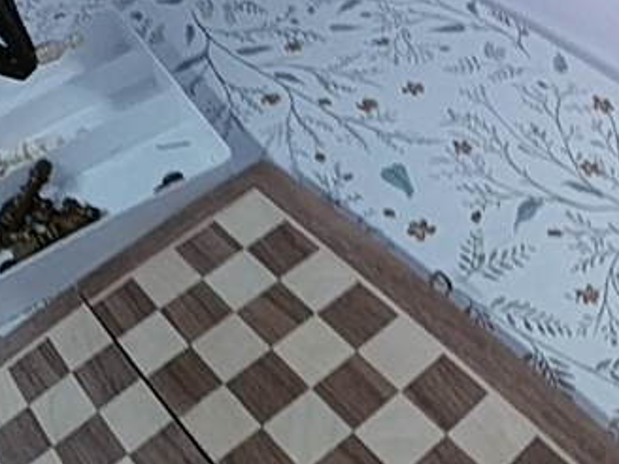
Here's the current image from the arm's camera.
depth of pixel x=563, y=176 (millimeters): 407
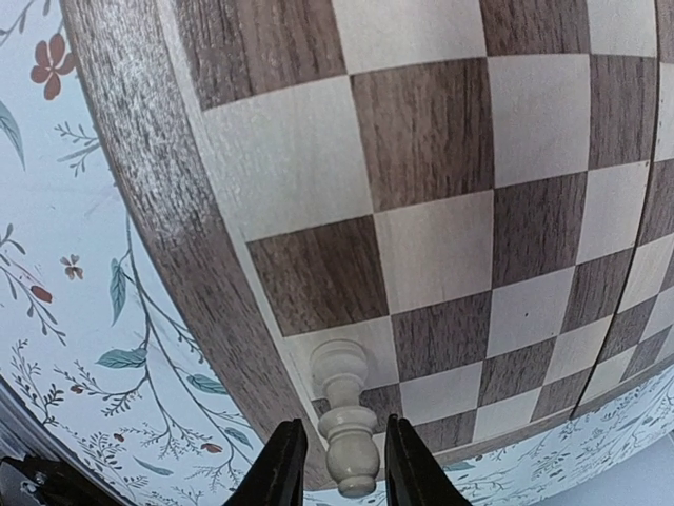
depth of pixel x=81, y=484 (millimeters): 190
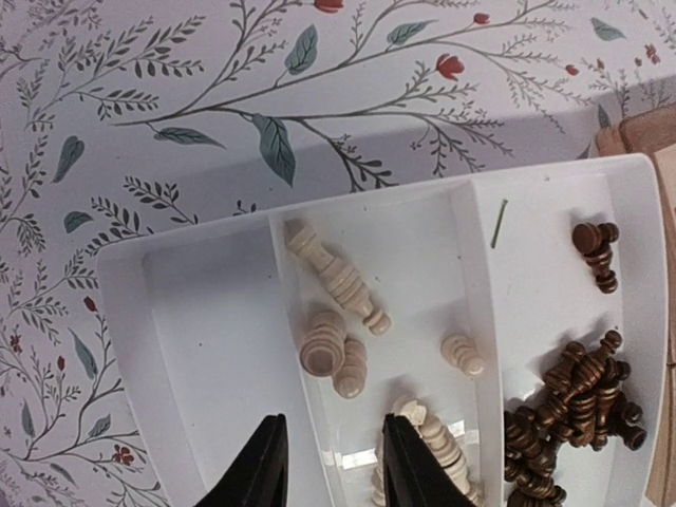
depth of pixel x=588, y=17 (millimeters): 161
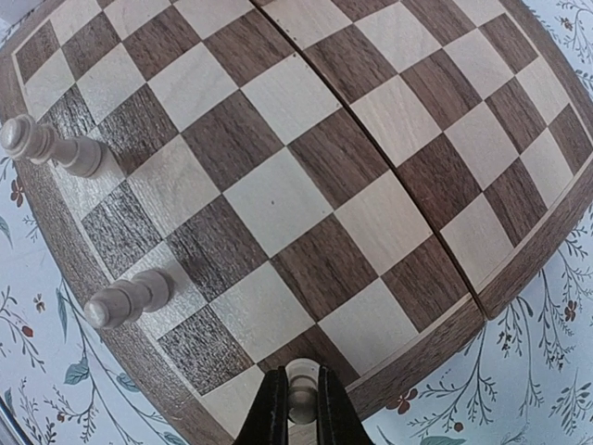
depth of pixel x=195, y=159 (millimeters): 117
